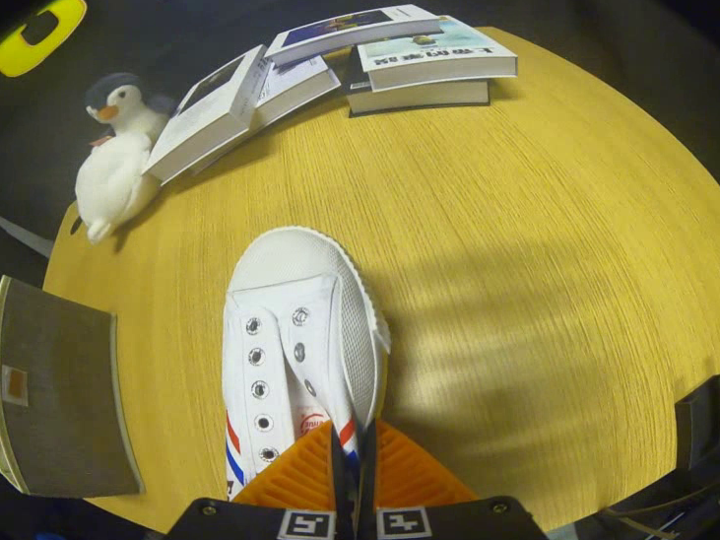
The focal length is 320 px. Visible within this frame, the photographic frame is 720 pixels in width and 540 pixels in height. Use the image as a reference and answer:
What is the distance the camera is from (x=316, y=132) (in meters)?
0.360

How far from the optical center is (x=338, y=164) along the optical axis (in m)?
0.323

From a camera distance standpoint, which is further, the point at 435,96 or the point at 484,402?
the point at 435,96

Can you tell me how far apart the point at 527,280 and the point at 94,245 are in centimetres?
64.7

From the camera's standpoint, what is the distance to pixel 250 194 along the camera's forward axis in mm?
342

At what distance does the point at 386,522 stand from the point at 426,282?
19.7 cm

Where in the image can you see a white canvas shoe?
(295, 326)

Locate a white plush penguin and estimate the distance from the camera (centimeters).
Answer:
(113, 164), 33.3 centimeters

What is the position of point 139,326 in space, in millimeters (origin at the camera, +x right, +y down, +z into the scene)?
(-262, 70, 314)

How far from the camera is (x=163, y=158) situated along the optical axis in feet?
1.059

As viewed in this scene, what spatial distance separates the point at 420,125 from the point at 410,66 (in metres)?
0.080

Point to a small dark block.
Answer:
(702, 420)

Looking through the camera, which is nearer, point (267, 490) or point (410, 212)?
point (267, 490)

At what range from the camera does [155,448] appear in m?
0.242

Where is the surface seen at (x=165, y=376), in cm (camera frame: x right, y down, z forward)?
(-20.2, 12.2, 27.4)

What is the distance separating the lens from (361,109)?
340 mm

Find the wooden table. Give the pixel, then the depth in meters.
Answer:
(552, 228), 0.228 meters

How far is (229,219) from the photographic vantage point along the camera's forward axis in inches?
13.20

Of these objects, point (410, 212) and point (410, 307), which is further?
point (410, 212)

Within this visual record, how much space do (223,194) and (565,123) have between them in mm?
411

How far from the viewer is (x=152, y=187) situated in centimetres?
37.9
